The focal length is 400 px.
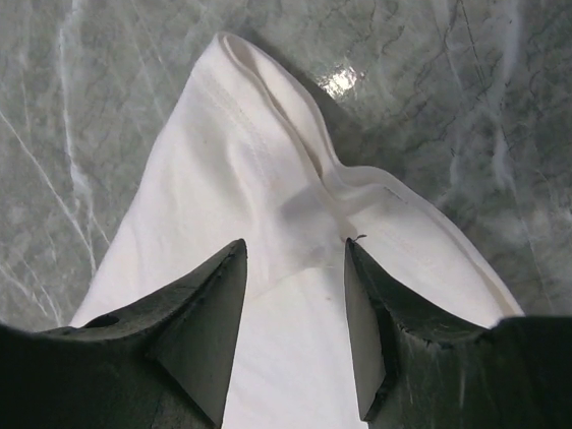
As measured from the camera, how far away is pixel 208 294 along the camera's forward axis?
9.7cm

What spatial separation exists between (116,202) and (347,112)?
0.14m

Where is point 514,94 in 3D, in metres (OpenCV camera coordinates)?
(0.075, -0.039, 0.125)

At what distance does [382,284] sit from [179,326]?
0.164 ft

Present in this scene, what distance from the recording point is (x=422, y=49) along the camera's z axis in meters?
0.13

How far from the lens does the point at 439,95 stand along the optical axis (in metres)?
0.14

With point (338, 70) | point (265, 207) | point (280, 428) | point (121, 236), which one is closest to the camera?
point (338, 70)

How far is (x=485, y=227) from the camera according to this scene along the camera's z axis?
0.15 meters

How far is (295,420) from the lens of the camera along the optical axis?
0.819 feet

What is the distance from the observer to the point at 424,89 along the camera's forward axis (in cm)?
13.6

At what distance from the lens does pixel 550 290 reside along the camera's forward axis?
0.15 meters

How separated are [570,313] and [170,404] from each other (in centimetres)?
15.1

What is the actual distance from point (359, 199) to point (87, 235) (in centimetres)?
18.1

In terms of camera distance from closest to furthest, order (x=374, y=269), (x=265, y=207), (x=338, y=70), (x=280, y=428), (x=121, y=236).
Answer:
(x=374, y=269), (x=338, y=70), (x=265, y=207), (x=121, y=236), (x=280, y=428)

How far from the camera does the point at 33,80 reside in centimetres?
21.4

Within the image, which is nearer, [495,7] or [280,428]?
[495,7]

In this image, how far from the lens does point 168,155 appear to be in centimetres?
17.5

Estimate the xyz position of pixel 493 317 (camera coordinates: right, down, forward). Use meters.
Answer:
(0.083, 0.041, 0.156)

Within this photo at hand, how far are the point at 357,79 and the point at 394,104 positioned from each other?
16 millimetres

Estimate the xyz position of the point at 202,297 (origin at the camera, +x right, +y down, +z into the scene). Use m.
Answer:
(-0.019, 0.019, 0.094)

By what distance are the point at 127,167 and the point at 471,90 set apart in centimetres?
16.8

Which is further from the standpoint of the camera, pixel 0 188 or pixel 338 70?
pixel 0 188

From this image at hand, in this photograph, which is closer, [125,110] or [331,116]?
[331,116]
